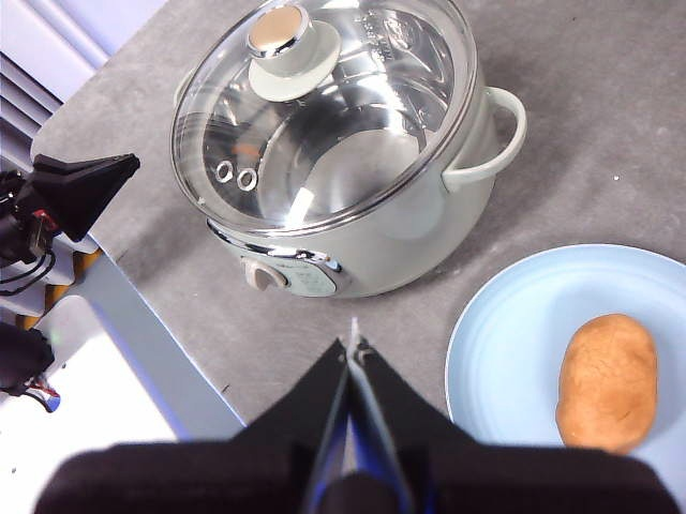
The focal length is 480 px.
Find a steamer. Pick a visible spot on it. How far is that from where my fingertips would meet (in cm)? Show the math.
Where the fingertips would meet: at (351, 348), depth ≈ 13.4 cm
Steamer: at (429, 214), depth ≈ 33.2 cm
Forward = object depth − fingertip depth = 33.2 − 13.4 = 19.8 cm
Right of the fingertips ≈ 5.4 cm
Down from the fingertips ≈ -5.4 cm
Total distance = √(forward² + right² + down²) = √(19.8² + 5.4² + (-5.4)²) = 21.2 cm
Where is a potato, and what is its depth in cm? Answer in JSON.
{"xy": [607, 383], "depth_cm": 28.1}
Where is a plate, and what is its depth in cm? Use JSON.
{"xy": [516, 321], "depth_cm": 36.2}
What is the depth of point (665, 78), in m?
0.412
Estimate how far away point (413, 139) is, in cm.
45.4
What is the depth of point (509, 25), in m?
0.496
